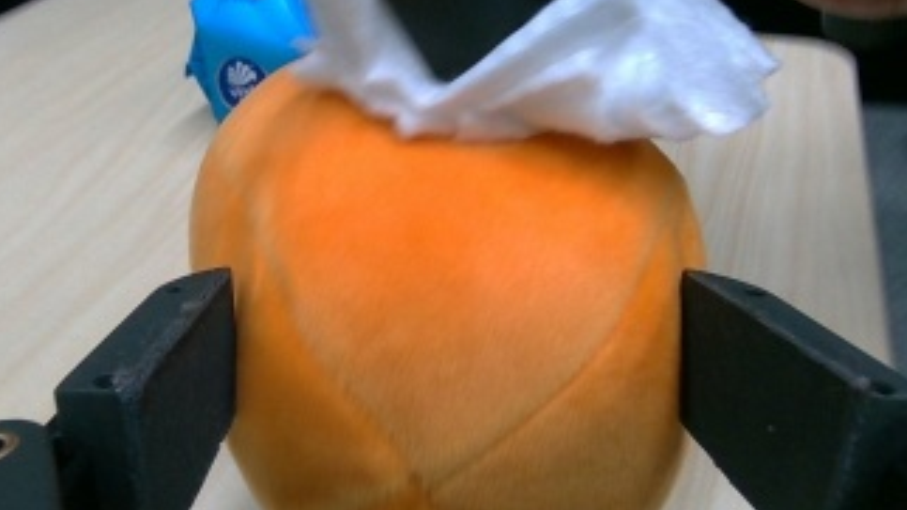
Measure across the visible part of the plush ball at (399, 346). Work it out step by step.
True span ≈ 6.5 cm
Edge pixels: (237, 315), (676, 401)
Span in pixels = √((676 - 237)² + (401 - 315)²) = 447 px
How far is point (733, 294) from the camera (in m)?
0.083
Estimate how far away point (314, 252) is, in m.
0.083
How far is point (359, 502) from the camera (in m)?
0.081
